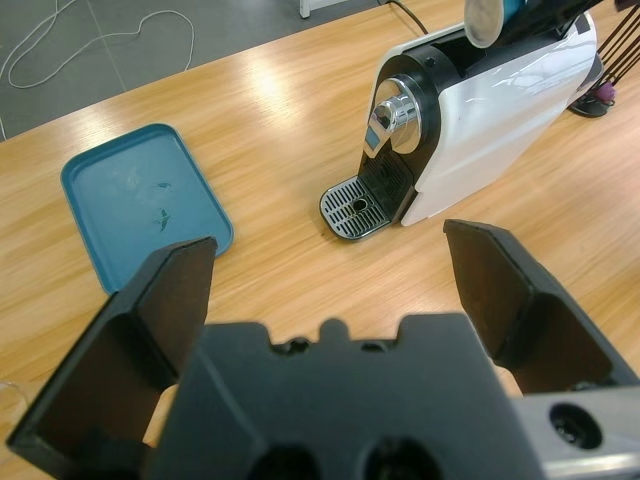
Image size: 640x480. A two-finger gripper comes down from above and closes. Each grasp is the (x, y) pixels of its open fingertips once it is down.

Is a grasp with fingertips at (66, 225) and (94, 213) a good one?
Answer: Yes

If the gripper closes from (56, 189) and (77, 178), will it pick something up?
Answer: No

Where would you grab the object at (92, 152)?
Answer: [[108, 136], [118, 159]]

